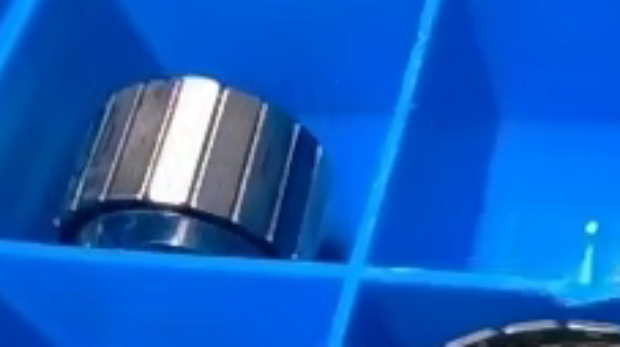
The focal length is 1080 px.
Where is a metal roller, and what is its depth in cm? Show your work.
Location: (195, 168)
Edges: (86, 159), (323, 172)
Apparent span = sqrt((323 - 86)^2 + (172 - 159)^2) = 237 px
True span: about 3.0 cm
Distance from the camera = focal length * true span / apparent span = 1080 * 3.0 / 237 = 13.7 cm
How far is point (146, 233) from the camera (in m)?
0.13
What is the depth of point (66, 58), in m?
0.15
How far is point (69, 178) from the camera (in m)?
0.14
